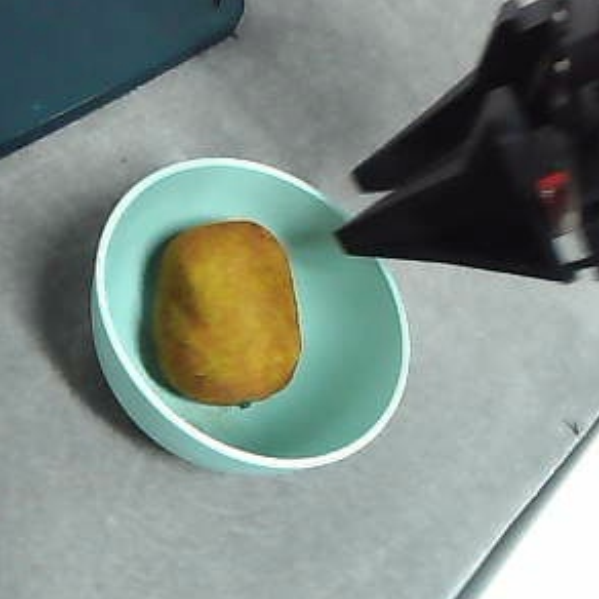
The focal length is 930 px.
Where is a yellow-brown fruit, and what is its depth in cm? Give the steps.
Position in the image: (226, 312)
Opposite edges: (212, 222), (235, 405)
Span in the image = √((235 - 212)² + (405 - 222)²) = 184 px
Real span ≈ 6.8 cm
Depth = focal length × real span / span in the image = 930 × 6.8 / 184 = 34.4 cm
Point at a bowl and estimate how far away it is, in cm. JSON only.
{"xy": [355, 390], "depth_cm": 35.5}
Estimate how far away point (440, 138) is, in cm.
35.9
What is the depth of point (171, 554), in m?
0.34
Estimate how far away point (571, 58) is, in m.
0.29
